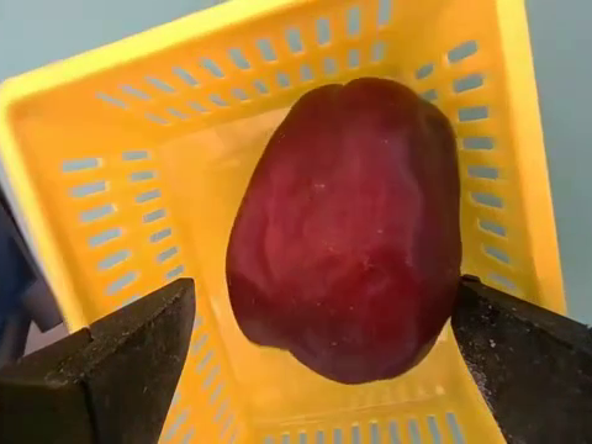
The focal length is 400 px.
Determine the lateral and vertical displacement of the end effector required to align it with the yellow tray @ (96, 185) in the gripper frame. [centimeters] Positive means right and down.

[-7.0, -2.2]

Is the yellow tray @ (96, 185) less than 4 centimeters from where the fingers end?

no

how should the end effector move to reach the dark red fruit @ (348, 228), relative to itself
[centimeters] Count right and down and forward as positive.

[+0.5, -2.3, -1.2]

